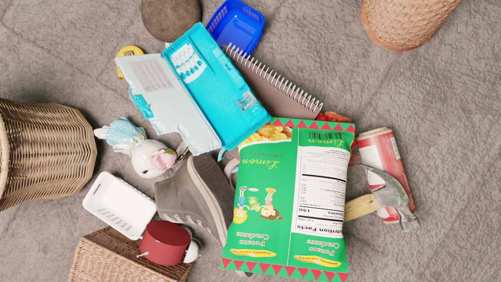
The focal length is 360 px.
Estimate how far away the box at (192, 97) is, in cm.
59.8
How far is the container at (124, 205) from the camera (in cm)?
69.5
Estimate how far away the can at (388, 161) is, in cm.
65.8
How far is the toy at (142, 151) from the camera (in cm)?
68.1
